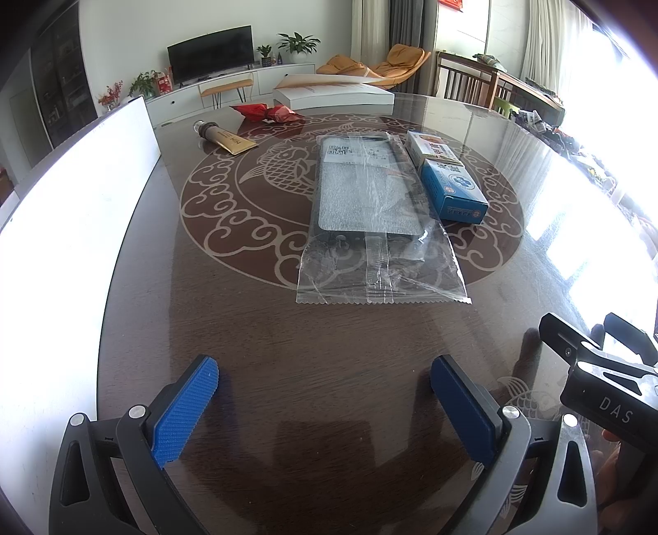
the point at (149, 210) vs the point at (346, 484), which is further away
Answer: The point at (149, 210).
the point at (251, 487) vs the point at (285, 164), which is further away
Answer: The point at (285, 164).
the point at (232, 437) vs the point at (208, 101), which is further away
Answer: The point at (208, 101).
How far off is the point at (232, 437) from the point at (346, 484)?
Answer: 5.4 centimetres.
